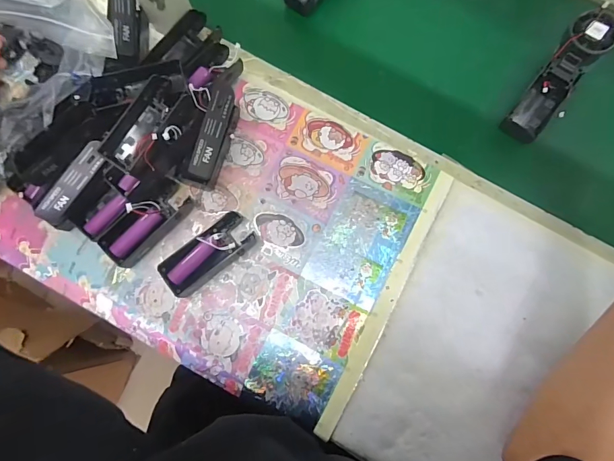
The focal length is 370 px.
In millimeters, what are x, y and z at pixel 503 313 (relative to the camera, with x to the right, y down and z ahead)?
(215, 90, 401)

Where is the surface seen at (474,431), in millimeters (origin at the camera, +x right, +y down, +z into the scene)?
(179, 214, 390)

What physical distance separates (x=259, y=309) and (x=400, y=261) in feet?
0.557

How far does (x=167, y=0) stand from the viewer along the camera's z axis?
44.8cm

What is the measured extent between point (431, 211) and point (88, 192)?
389 millimetres

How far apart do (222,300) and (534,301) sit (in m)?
0.348

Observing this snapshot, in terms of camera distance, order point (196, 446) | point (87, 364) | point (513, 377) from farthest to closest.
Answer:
point (87, 364) > point (513, 377) > point (196, 446)

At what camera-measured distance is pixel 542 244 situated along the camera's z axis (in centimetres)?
41.7

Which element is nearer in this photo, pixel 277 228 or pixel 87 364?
pixel 277 228

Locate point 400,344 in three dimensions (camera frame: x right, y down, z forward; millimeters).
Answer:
(104, 127, 410)

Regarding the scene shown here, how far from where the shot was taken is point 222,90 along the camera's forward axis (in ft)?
1.345

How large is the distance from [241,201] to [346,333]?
196mm

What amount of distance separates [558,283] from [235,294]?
14.22 inches

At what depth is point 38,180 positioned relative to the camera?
423 mm

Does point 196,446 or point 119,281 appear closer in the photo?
point 196,446

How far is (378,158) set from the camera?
0.445 m

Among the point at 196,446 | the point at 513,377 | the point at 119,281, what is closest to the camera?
the point at 196,446

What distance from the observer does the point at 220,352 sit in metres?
0.421

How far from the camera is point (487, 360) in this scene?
1.310 feet

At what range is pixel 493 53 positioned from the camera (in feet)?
1.582

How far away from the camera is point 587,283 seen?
15.53 inches

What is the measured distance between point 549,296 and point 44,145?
581 mm

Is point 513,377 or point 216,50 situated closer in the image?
point 513,377
